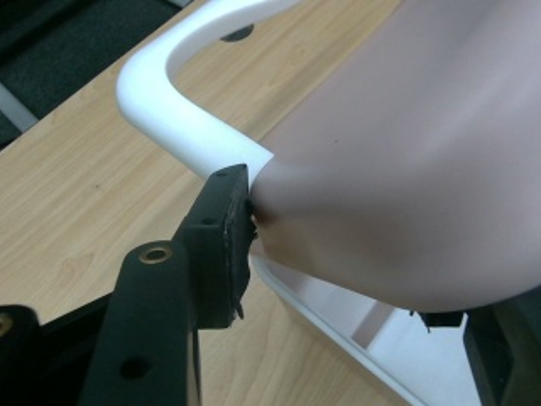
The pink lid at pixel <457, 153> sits 5.7 cm from the camera.
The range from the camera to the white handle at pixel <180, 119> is 15.3 cm.
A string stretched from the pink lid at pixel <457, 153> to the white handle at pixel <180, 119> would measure 12.0 cm.
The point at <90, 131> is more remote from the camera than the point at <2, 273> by 6.6 cm.
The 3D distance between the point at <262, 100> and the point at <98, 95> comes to 19.3 cm.
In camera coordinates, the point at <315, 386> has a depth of 26.6 cm.
